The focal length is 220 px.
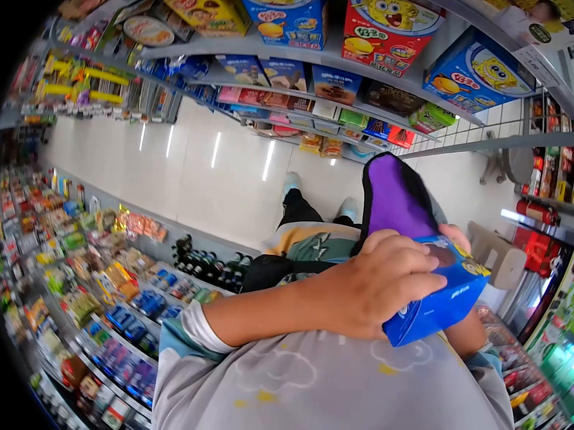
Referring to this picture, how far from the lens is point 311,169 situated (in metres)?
1.330

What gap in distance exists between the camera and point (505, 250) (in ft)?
4.364

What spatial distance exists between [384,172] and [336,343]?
0.203 m

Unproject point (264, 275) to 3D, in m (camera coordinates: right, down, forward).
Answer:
(-0.047, 0.118, 0.424)

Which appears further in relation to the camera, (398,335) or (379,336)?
(379,336)

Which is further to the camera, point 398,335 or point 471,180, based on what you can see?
point 471,180

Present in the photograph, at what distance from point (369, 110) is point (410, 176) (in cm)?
29.0

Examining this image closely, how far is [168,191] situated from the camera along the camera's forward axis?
5.640 feet

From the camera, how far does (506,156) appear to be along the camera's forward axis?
32.71 inches

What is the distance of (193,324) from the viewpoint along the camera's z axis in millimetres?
263

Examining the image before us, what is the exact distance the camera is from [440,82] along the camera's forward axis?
19.6cm

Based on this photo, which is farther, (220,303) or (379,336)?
(220,303)

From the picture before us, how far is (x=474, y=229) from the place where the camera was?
1.347 meters

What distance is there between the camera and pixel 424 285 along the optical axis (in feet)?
0.471

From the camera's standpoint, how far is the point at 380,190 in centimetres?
22.6

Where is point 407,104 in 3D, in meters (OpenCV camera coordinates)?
(0.232, -0.225, 0.350)

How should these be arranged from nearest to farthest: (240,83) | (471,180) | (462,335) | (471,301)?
(471,301)
(462,335)
(240,83)
(471,180)

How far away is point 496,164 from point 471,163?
0.741ft

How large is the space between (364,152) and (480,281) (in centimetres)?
108.7

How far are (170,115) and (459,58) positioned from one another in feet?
5.811

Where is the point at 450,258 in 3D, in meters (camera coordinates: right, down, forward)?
(0.175, 0.048, 0.186)

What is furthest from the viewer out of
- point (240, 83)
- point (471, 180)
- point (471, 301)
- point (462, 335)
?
point (471, 180)

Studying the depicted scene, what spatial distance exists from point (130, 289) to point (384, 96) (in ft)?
4.644
